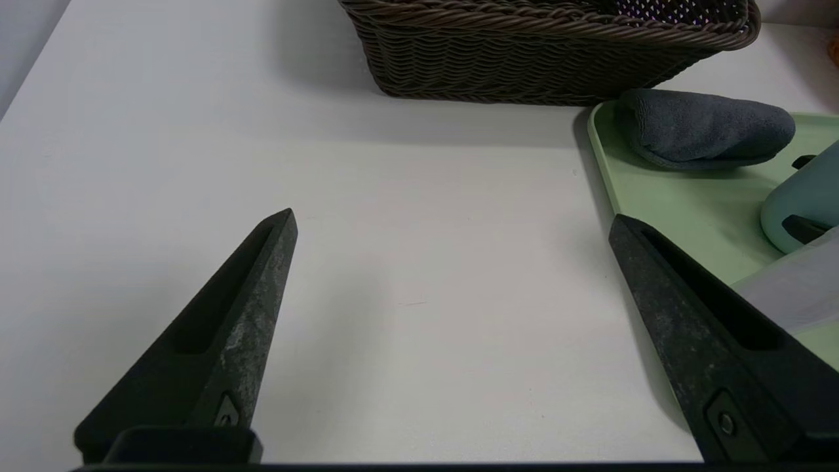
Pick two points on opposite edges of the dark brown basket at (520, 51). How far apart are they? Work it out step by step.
True span ≈ 24.6 cm
Opposite edges: (365, 52), (716, 52)
Span in pixels = 716 - 365 = 351 px
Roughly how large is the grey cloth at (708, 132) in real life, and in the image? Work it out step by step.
True span ≈ 12.7 cm
Opposite edges: (617, 125), (790, 140)
Span in pixels = √((790 - 617)² + (140 - 125)²) = 174 px
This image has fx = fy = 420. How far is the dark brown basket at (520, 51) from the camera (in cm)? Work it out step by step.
Distance = focal length × true span / span in pixels = 420 × 24.6 / 351 = 29.4 cm
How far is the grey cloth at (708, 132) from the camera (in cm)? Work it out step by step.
Distance = focal length × true span / span in pixels = 420 × 12.7 / 174 = 30.7 cm
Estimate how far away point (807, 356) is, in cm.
7.3
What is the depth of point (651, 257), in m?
0.10
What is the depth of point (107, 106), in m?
0.31
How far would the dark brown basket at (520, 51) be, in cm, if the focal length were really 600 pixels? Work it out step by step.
Distance = focal length × true span / span in pixels = 600 × 24.6 / 351 = 42.1 cm
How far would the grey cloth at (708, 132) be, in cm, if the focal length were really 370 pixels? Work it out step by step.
Distance = focal length × true span / span in pixels = 370 × 12.7 / 174 = 27.0 cm
